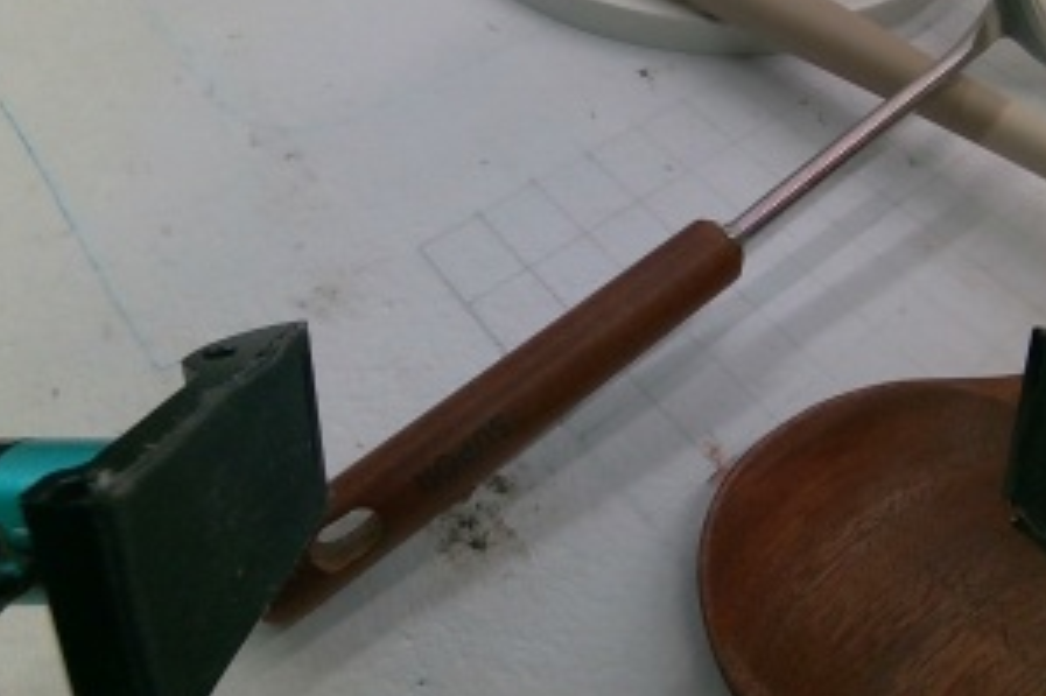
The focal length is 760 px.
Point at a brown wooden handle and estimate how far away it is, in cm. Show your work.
Position in the image: (442, 456)
Edge pixels: (469, 384), (516, 449)
Size in pixels = √((516 - 469)² + (449 - 384)²) = 80 px
Physical size ≈ 1.7 cm
Distance from the camera = focal length × physical size / size in pixels = 760 × 1.7 / 80 = 16.1 cm
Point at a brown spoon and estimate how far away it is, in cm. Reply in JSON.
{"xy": [900, 624], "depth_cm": 14.5}
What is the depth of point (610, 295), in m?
0.170
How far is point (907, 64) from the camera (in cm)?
21.8
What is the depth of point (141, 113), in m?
0.235
